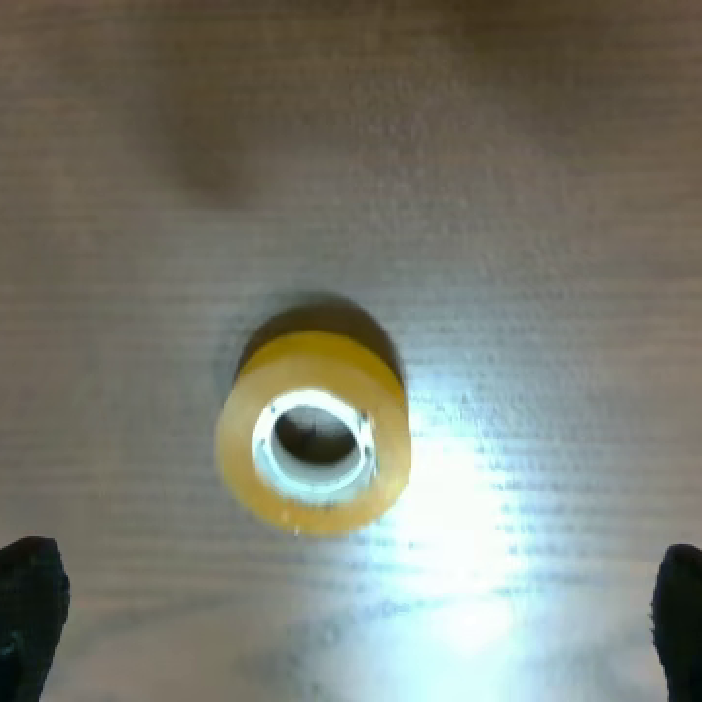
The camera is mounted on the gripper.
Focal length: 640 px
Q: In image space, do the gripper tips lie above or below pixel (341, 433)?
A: Below
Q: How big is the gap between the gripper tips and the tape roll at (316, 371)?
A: Approx. 77 mm
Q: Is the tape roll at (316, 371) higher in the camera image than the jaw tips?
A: Yes
